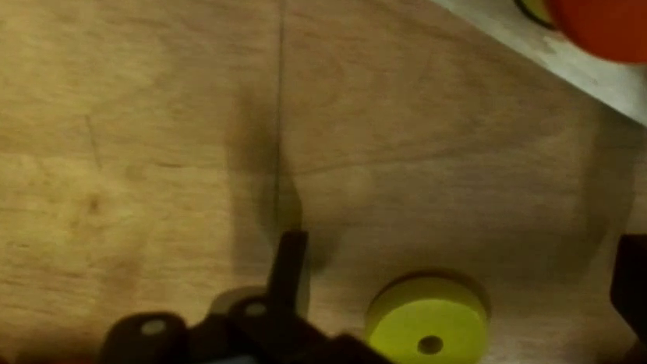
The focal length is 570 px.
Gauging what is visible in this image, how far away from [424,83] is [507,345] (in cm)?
9.5

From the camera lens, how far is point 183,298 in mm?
176

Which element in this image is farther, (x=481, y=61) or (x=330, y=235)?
(x=330, y=235)

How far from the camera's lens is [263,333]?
4.24 inches

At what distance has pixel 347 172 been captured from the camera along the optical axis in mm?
153

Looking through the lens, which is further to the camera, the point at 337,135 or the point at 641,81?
the point at 337,135

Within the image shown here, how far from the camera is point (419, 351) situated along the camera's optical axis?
17.3 centimetres

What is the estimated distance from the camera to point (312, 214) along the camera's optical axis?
160 mm

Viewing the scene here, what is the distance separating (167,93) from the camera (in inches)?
5.65

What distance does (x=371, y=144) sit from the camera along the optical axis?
0.486 feet

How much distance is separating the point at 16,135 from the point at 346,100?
0.085 m

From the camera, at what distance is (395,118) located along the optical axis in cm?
14.4

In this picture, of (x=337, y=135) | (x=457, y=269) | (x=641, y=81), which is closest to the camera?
(x=641, y=81)

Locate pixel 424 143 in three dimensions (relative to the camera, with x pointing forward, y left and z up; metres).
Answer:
(0.148, -0.026, 0.010)

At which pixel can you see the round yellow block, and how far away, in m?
(430, 330), 0.168 m

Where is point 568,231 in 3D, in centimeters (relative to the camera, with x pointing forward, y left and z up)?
(15.9, -7.0, -1.4)

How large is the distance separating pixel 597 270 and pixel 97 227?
14.6 cm

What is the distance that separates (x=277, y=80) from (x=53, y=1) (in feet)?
0.174
